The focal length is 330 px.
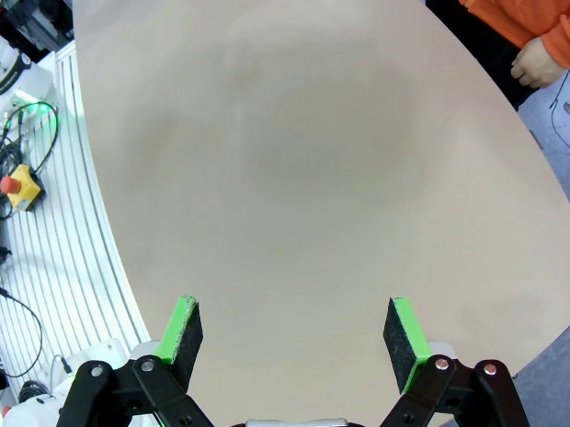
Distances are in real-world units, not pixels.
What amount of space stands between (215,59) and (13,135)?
2.093 feet

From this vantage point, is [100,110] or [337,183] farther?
[100,110]

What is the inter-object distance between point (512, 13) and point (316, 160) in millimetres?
484

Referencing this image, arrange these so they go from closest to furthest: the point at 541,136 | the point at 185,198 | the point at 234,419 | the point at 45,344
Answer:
1. the point at 234,419
2. the point at 185,198
3. the point at 45,344
4. the point at 541,136

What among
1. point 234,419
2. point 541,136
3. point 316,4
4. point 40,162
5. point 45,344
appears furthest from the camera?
point 541,136

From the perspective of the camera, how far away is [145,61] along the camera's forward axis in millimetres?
488

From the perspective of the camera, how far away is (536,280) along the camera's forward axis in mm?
344

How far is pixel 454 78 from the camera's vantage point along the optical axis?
41.8 cm

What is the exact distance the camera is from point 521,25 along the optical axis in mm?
433

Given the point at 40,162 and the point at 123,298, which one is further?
the point at 40,162

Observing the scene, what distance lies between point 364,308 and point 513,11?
58.0cm

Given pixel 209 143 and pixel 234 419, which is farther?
pixel 209 143

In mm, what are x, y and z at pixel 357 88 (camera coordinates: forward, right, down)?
(429, 99, -171)

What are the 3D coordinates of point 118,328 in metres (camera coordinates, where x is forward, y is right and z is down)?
(0.539, -0.309, 0.211)

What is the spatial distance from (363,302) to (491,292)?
0.544 feet

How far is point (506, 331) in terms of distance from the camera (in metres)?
0.34

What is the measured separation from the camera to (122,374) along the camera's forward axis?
88 millimetres

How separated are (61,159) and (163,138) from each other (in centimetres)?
39.6

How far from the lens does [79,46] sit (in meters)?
0.53

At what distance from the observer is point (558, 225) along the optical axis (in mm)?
354

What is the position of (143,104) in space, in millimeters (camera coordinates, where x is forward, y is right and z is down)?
(466, -217, -170)

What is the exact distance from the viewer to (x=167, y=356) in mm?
94

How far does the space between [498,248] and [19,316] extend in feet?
3.06
